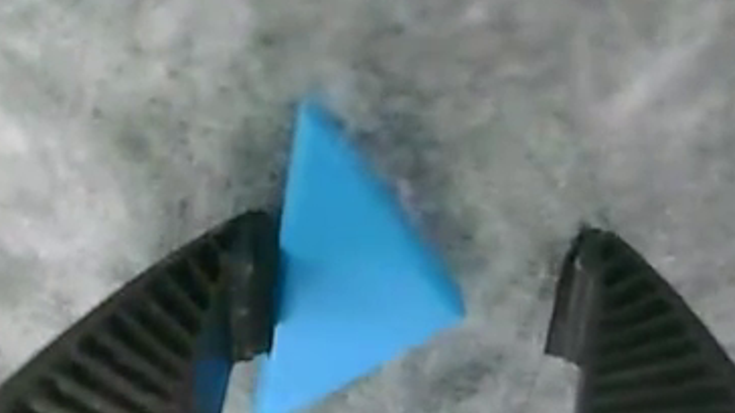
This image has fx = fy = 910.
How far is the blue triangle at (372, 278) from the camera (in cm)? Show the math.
Actual size ≈ 2.3 cm
Opposite edges: (281, 265), (461, 292)
Apparent size = √((461 - 281)² + (292 - 265)²) = 182 px
Distance = focal length · actual size / apparent size = 910 · 2.3 / 182 = 11.5 cm
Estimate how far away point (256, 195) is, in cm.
11.6
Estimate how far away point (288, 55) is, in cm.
10.9
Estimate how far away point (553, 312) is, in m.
0.119
